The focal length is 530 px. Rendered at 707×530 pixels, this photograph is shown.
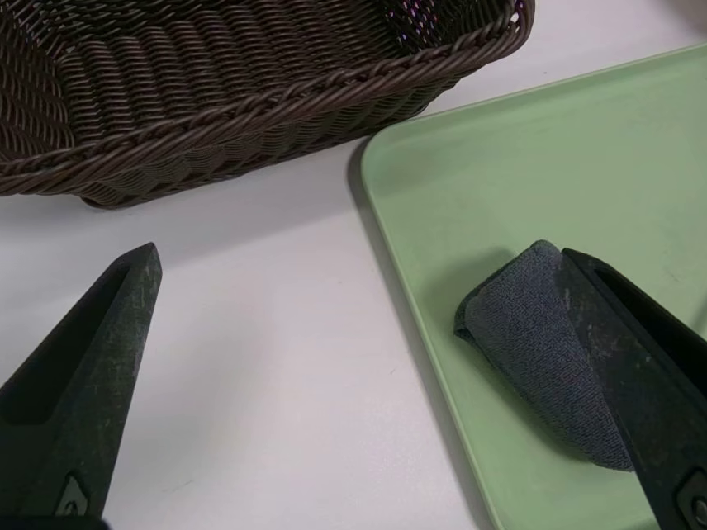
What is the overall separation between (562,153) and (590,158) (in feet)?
0.060

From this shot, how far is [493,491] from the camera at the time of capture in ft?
0.913

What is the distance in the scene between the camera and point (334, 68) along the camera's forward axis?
14.54 inches

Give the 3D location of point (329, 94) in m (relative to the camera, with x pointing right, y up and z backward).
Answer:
(-0.012, 0.080, -0.252)

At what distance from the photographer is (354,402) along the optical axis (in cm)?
29.5

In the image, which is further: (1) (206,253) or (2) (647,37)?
(2) (647,37)

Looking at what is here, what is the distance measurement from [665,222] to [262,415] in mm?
273

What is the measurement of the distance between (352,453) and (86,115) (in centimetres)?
27.2

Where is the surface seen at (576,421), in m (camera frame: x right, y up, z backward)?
(0.107, -0.075, -0.261)

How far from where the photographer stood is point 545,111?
373 millimetres

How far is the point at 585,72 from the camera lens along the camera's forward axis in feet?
1.279

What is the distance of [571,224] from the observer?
0.341m

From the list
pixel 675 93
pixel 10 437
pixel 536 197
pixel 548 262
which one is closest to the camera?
pixel 10 437

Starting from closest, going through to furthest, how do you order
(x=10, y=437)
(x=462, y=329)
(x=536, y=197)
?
(x=10, y=437)
(x=462, y=329)
(x=536, y=197)

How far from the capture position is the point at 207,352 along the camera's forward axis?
11.83 inches

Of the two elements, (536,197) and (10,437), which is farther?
(536,197)

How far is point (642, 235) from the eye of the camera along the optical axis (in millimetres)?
340

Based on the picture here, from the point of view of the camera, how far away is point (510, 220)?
0.340m

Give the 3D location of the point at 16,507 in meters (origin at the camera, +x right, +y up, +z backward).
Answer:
(-0.039, -0.028, -0.057)

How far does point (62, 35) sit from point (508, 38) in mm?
291

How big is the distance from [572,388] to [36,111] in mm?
332

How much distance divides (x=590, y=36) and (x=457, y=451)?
1.024ft

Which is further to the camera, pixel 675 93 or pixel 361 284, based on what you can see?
pixel 675 93
